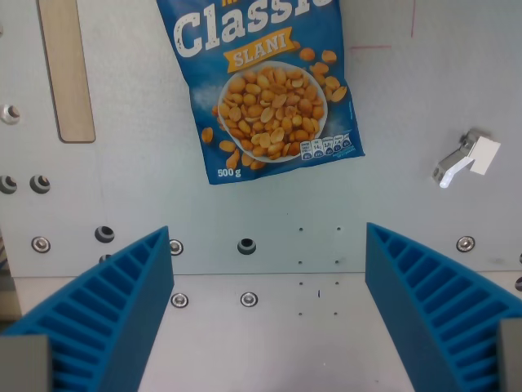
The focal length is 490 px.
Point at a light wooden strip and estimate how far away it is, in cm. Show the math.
Pixel: (67, 69)
Endpoints: (48, 73), (85, 68)
Apparent size = √((85 − 48)² + (73 − 68)²) = 37 px
Actual size ≈ 3.2 cm
Distance from the camera = focal length × actual size / apparent size = 490 × 3.2 / 37 = 42.4 cm
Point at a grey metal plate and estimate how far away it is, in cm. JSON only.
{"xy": [269, 237], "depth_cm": 48.0}
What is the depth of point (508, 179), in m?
0.46
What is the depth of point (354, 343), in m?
0.53
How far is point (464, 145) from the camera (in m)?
0.44
